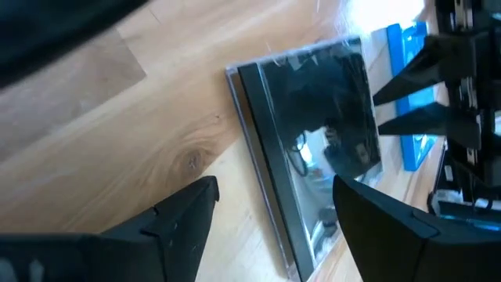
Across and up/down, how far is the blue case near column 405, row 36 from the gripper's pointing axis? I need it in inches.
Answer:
6.7in to the right, 2.9in up
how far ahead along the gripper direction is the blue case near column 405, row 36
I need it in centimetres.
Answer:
22.8cm
